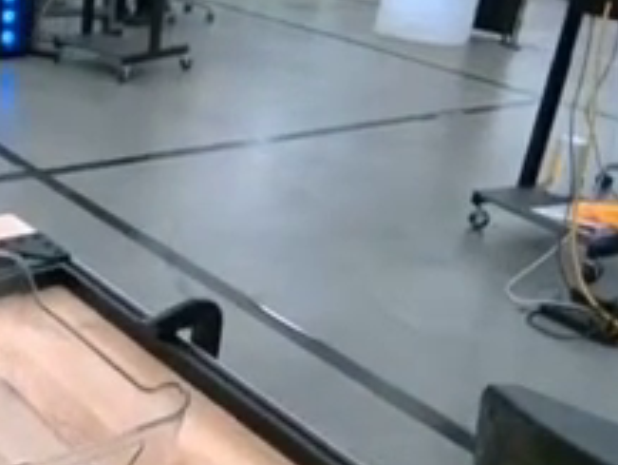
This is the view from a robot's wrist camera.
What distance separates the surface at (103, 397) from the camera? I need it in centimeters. 72.8 centimeters
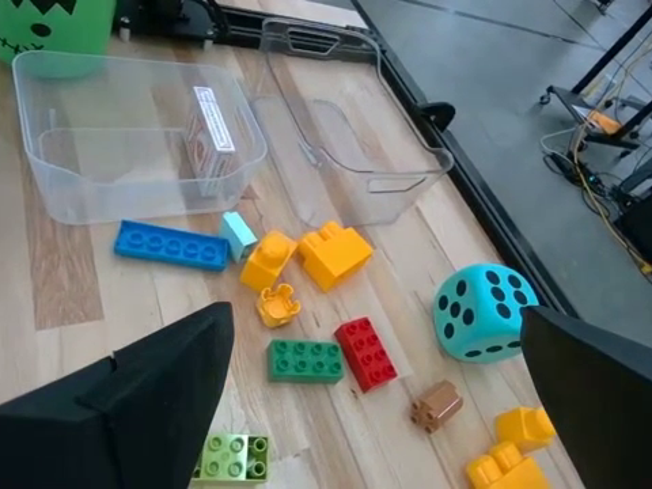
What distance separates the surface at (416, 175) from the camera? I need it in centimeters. 47.5 centimeters
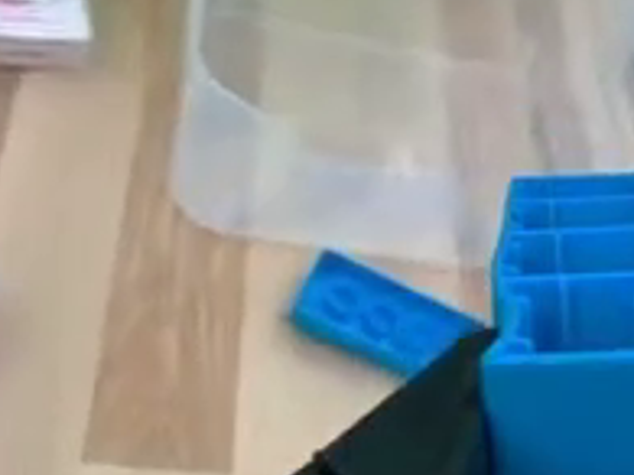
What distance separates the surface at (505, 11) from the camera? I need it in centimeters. 55.9 centimeters
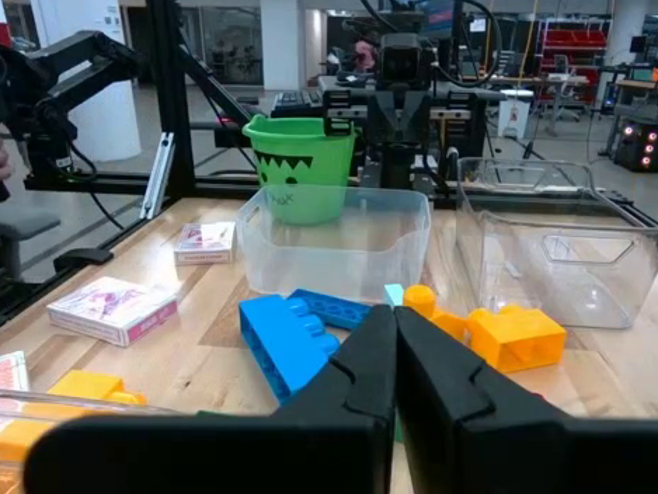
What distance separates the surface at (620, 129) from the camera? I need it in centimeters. 485.2 centimeters
